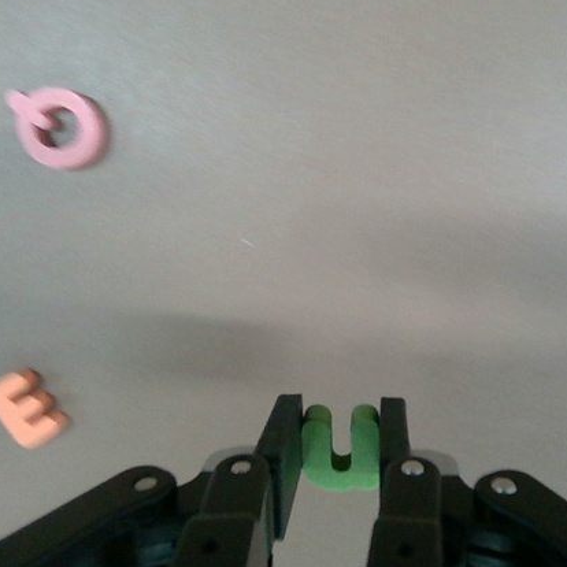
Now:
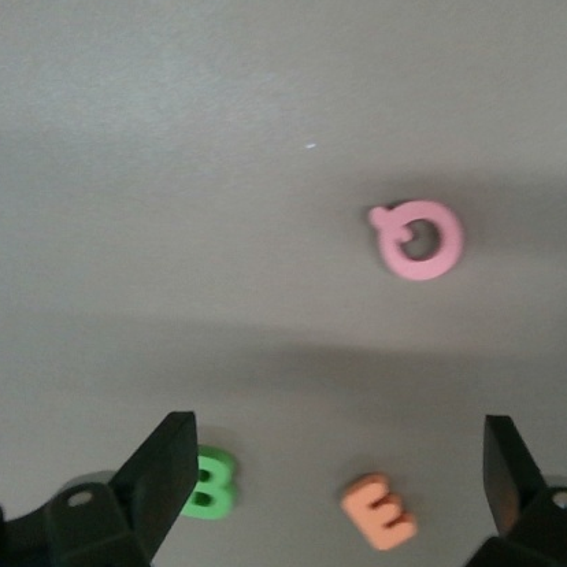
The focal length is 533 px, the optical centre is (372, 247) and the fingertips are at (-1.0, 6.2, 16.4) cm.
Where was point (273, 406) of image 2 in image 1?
out of view
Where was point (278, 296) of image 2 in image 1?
out of view
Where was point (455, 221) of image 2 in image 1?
[94, 113]
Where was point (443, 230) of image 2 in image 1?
[81, 121]
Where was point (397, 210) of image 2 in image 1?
[34, 94]
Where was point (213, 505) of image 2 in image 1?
out of view
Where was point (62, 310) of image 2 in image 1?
out of view
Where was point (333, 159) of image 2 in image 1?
out of view
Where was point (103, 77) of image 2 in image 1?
out of view
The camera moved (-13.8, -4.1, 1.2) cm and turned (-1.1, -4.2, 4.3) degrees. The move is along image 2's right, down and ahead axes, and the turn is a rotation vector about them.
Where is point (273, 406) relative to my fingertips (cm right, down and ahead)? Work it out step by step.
Match in image 1: out of view, so can't triangulate
Depth by eye ≈ 23.7 cm
Right of the camera = (x - centre x) × depth / focal length = (273 - 372) × 23.7 / 533 = -4.4 cm
Down from the camera = (y - centre y) × depth / focal length = (406 - 247) × 23.7 / 533 = 7.1 cm
Offset = (right, down, depth) - fingertips = (-4.4, 7.1, 23.7) - (-1.0, 6.2, 16.4) = (-3.4, 0.9, 7.3) cm
Would the fingertips close on that exact spot? no
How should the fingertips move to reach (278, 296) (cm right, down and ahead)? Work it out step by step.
Match in image 1: out of view, so can't triangulate
Depth by eye ≈ 22.8 cm
Right of the camera = (x - centre x) × depth / focal length = (278 - 372) × 22.8 / 533 = -4.0 cm
Down from the camera = (y - centre y) × depth / focal length = (296 - 247) × 22.8 / 533 = 2.1 cm
Offset = (right, down, depth) - fingertips = (-4.0, 2.1, 22.8) - (-1.0, 6.2, 16.4) = (-3.0, -4.1, 6.4) cm
Would the fingertips close on that exact spot? no
